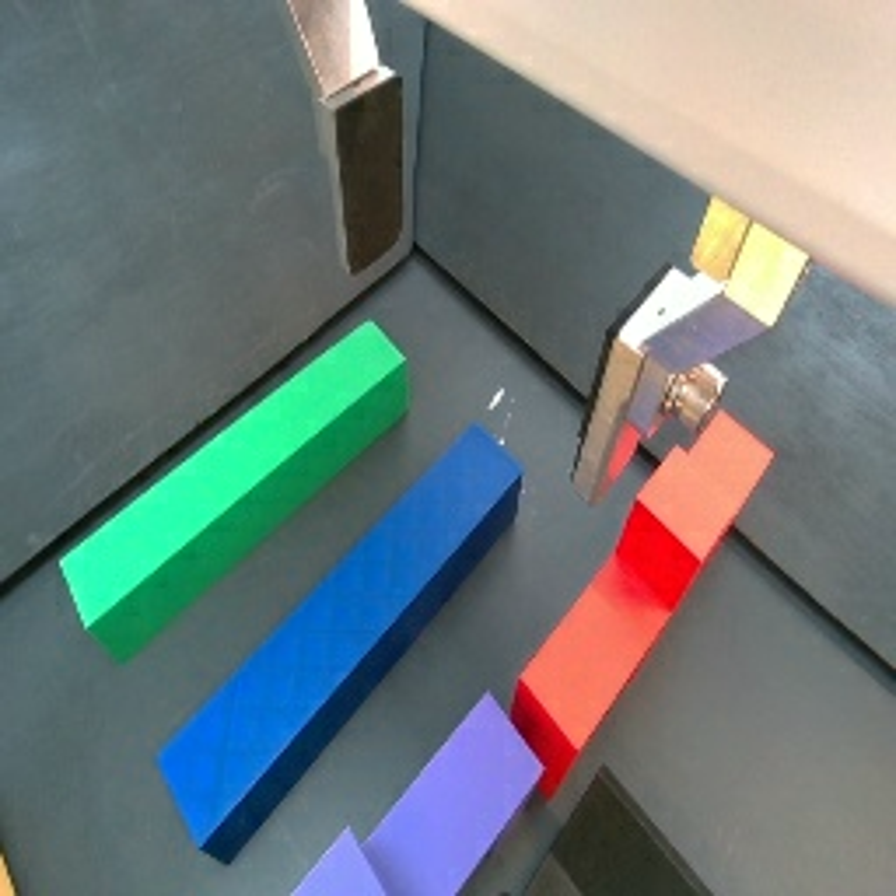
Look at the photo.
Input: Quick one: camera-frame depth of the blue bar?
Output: About 0.256 m.
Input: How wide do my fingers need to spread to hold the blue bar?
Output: About 0.049 m.
